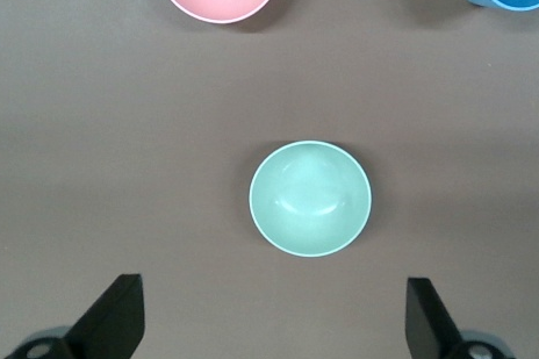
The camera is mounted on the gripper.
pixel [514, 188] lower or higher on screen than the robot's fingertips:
higher
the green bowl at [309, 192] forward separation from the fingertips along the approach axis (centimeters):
37.9
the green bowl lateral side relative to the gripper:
right
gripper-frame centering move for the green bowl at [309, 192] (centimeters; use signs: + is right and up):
[1.6, -6.8]
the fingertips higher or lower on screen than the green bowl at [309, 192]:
lower
